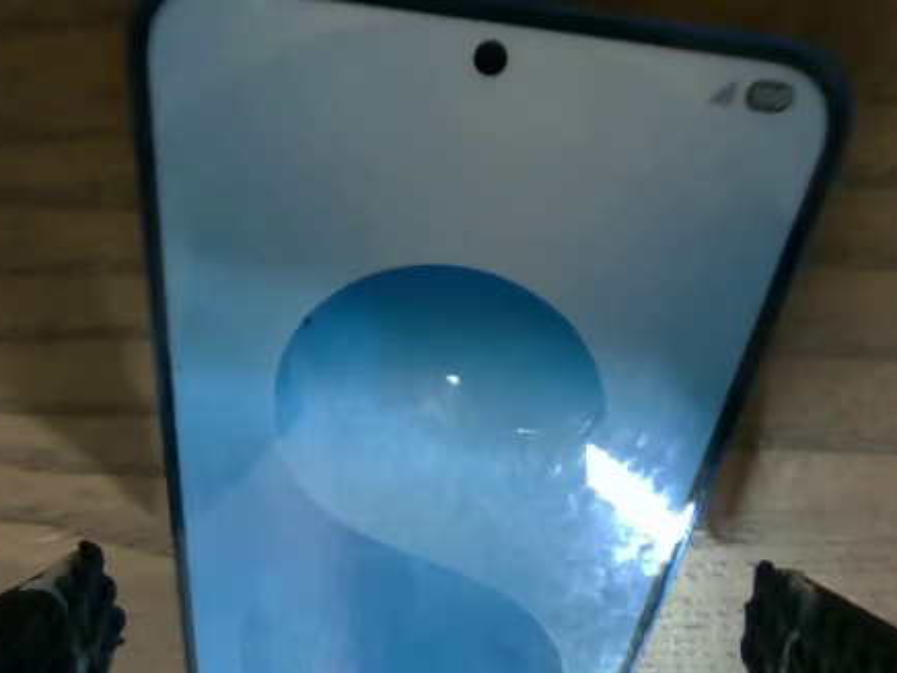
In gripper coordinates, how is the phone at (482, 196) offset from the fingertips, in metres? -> right by 0.01m, up by 0.06m, forward by 0.01m
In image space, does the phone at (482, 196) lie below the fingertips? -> no
